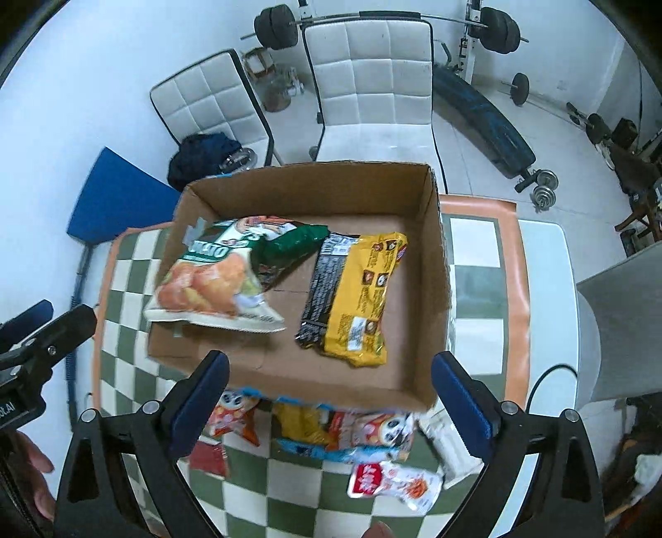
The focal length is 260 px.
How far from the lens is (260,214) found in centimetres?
37.5

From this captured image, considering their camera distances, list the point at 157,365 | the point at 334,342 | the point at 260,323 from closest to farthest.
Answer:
1. the point at 260,323
2. the point at 334,342
3. the point at 157,365

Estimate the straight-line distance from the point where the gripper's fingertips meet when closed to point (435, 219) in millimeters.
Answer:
181

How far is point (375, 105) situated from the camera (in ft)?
2.319

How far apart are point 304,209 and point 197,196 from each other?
0.163 metres

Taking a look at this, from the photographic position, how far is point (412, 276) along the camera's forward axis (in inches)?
12.28

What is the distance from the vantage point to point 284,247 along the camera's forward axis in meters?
0.288

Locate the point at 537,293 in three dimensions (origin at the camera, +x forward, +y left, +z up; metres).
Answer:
(0.280, -0.304, -0.019)

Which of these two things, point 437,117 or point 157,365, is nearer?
point 157,365

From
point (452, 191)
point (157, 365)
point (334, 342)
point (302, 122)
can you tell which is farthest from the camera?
point (302, 122)

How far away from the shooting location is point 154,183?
665 mm

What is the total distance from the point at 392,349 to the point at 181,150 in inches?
39.33

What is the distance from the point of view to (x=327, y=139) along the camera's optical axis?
2.597 feet

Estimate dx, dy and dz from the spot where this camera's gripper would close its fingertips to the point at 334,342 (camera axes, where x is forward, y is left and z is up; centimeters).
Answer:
(14.8, -0.4, -3.2)

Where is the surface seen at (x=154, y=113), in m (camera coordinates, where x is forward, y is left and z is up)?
(0.653, 0.679, 0.652)

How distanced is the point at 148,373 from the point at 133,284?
0.191 meters

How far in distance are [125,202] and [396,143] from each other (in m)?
0.902

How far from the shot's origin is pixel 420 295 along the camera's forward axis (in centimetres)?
30.2

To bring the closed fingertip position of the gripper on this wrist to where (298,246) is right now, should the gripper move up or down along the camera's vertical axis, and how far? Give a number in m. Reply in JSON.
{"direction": "up", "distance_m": 0.078}

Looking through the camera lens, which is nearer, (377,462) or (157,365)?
(377,462)

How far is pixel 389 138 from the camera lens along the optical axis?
75.2 cm

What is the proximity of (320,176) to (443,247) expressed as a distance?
16.1cm

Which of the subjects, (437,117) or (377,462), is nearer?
(377,462)

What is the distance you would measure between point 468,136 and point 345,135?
3.064 feet

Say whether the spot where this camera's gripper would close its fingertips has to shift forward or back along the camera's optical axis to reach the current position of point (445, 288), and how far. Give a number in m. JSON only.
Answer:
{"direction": "forward", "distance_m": 0.082}

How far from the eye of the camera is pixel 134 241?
1.508 feet

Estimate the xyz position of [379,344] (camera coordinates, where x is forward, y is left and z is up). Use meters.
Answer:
(0.264, -0.054, -0.068)
